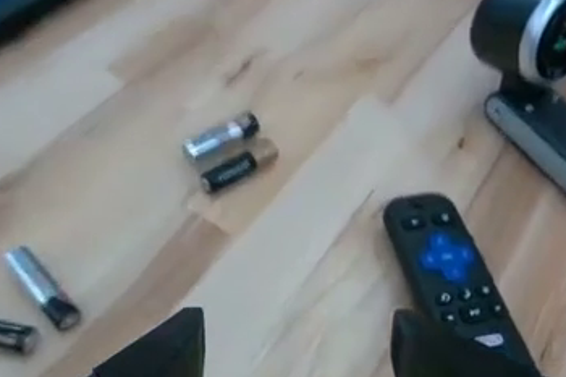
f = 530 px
If a robot wrongly reported which side of the black remote the black-and-silver battery at (29, 272) is on, what did it report, right or left?
right
Suppose someone rolled the black-and-silver battery at (29, 272) directly at the black remote. Would it head toward the left or right of the photo?
right
